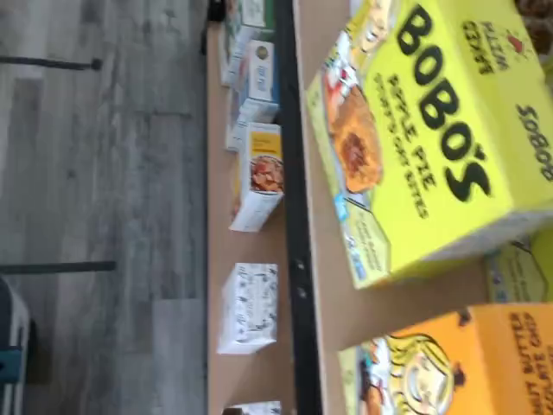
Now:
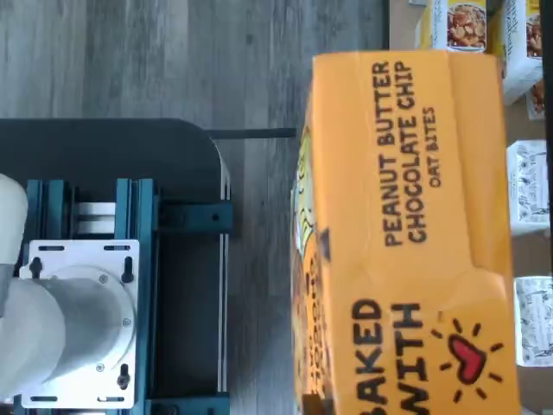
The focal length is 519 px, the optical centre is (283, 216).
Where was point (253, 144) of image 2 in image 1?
[69, 278]
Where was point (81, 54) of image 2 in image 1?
out of view
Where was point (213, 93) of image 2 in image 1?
[28, 226]
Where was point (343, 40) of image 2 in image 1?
[166, 178]
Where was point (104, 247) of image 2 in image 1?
out of view
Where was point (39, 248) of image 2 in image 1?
out of view
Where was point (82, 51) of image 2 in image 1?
out of view
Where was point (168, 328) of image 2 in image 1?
out of view
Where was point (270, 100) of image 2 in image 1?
[90, 234]
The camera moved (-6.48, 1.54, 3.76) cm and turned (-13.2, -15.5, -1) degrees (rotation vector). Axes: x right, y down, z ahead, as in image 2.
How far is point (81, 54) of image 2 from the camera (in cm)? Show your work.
Same point in image 1: out of view, so can't triangulate
Depth ≈ 108.0 cm
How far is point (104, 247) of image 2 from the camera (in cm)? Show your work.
Same point in image 1: out of view, so can't triangulate
Depth ≈ 58.4 cm
